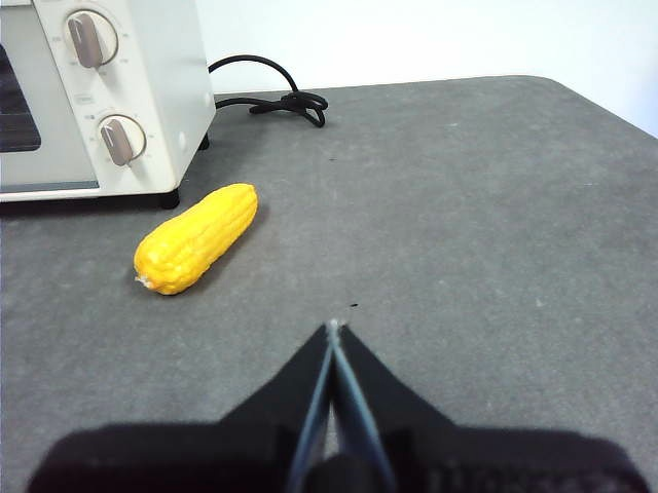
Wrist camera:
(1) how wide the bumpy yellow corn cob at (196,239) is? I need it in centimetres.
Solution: 4.3cm wide.
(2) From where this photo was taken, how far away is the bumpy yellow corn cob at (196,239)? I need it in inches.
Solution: 12.8in from the camera.
